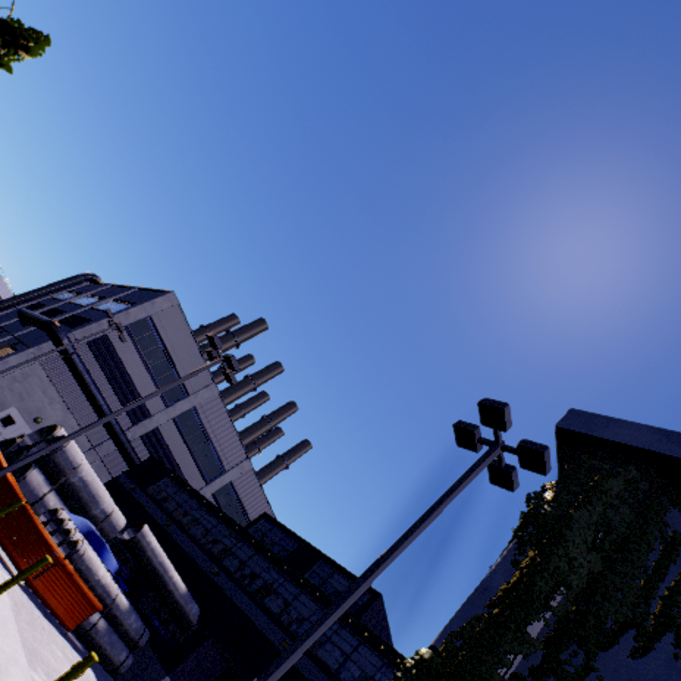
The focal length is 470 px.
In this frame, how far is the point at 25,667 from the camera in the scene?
366 inches

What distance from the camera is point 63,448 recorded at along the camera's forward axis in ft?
73.9

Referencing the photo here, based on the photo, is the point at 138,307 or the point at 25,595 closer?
the point at 25,595

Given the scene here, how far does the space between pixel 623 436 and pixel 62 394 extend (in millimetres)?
34841

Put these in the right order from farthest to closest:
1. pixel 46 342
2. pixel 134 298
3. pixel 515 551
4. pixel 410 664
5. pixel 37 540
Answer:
pixel 134 298 > pixel 46 342 > pixel 37 540 > pixel 515 551 > pixel 410 664

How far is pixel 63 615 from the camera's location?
15.6 m

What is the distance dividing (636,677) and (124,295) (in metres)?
43.9

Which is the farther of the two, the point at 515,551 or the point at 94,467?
the point at 94,467

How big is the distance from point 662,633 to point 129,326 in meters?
36.2

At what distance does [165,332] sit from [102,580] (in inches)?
873

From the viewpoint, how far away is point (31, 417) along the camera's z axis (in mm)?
32379

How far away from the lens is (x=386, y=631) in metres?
22.2

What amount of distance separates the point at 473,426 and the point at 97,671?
647 inches

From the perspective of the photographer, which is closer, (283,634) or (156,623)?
(283,634)

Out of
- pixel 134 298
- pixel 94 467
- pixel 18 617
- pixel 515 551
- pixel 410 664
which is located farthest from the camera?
pixel 134 298

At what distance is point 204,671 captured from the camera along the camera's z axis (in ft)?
61.2

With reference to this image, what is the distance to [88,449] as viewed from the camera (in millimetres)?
34572

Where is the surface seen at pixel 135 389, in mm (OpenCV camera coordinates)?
(-15248, 3946, 36376)

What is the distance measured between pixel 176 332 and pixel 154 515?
15.0 metres

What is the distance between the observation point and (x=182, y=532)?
83.6ft

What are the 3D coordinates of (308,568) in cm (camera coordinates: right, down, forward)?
(-166, 1245, 2442)

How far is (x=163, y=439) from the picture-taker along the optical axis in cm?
3802

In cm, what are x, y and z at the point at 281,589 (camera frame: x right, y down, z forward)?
(-262, 1119, 2014)
